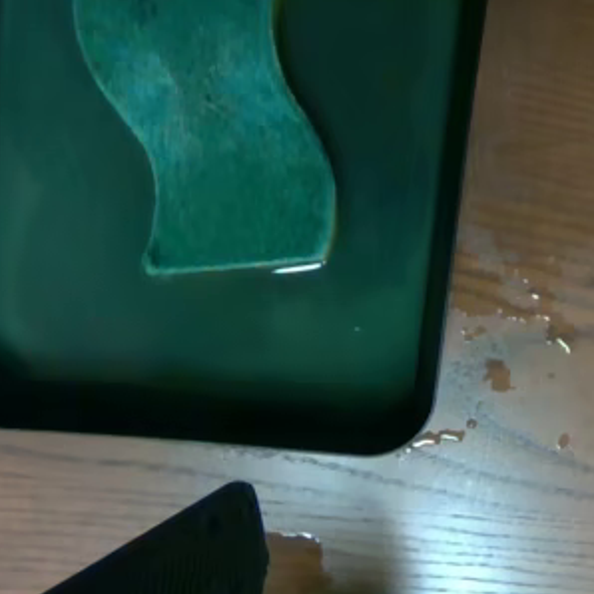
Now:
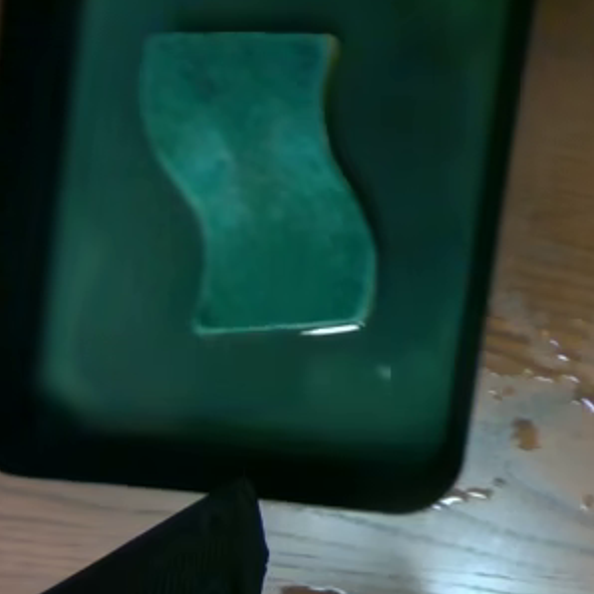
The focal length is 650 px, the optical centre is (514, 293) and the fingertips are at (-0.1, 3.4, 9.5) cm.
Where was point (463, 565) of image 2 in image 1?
[437, 507]
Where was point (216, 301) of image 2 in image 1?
[166, 240]
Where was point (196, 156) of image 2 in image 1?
[137, 81]
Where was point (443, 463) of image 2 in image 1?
[414, 405]
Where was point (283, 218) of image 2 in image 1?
[236, 149]
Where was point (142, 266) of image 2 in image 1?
[85, 203]
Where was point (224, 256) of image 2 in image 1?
[173, 190]
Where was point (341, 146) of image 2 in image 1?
[294, 71]
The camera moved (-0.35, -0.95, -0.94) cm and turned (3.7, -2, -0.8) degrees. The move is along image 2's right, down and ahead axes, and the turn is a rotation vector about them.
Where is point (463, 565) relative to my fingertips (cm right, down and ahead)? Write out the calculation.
Same point in image 1: (437, 507)
Lens distortion: small
With the camera's turn undone = (437, 507) rotated by (-3.7, 2, 0.8) degrees = (455, 553)
Disparity in y = 553 - 565 = -12 px
Pixels from centre = 553 - 293 = 260 px
Depth = (focal length * move down - pixels from centre * move ahead) / disparity = (650 * (-0.95) - 260 * (-0.94)) / (-12) = (-617.5 - (-244.4)) / (-12) = -373.1 / (-12) = 31.1 cm
Right of the camera = (x - centre x) * depth / focal length = (463 - 514) * 31.1 / 650 = -2.4 cm
Down from the camera = (y - centre y) * depth / focal length = (565 - 293) * 31.1 / 650 = 13.0 cm
From the fingertips = (right, down, depth) - fingertips = (-2.4, 13.0, 31.1) - (-0.1, 3.4, 9.5) = (-2.3, 9.6, 21.6) cm
Would the fingertips close on that exact spot? no
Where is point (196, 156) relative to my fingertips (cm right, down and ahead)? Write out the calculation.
Same point in image 1: (137, 81)
Lens distortion: small
With the camera's turn undone = (137, 81) rotated by (-3.7, 2, 0.8) degrees = (176, 125)
Disparity in y = 125 - 156 = -31 px
Pixels from centre = 125 - 293 = -168 px
Depth = (focal length * move down - pixels from centre * move ahead) / disparity = (650 * (-0.95) - (-168) * (-0.94)) / (-31) = (-617.5 - 157.92) / (-31) = -775.42 / (-31) = 25.0 cm
Right of the camera = (x - centre x) * depth / focal length = (196 - 514) * 25.0 / 650 = -12.2 cm
Down from the camera = (y - centre y) * depth / focal length = (156 - 293) * 25.0 / 650 = -5.3 cm
From the fingertips = (right, down, depth) - fingertips = (-12.2, -5.3, 25.0) - (-0.1, 3.4, 9.5) = (-12.1, -8.7, 15.5) cm
Would the fingertips close on that exact spot? no
